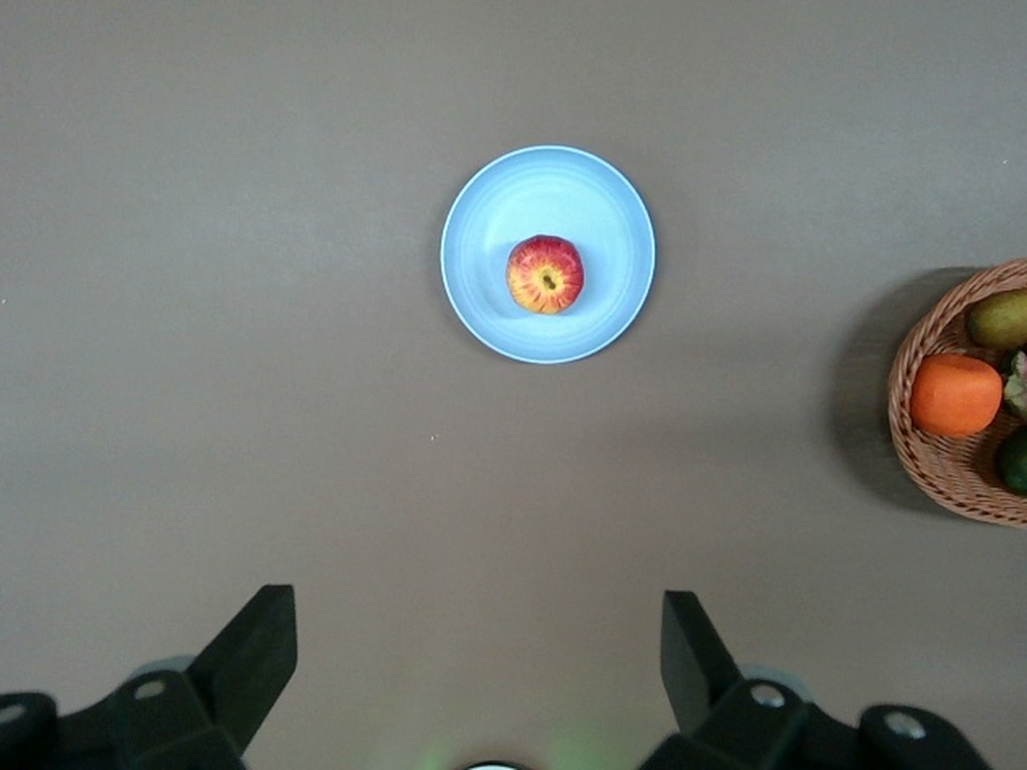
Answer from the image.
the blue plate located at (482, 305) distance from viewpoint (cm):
60
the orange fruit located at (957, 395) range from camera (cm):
53
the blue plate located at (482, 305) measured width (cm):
20
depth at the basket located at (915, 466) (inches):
22
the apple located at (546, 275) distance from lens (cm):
54
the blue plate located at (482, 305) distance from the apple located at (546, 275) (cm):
9
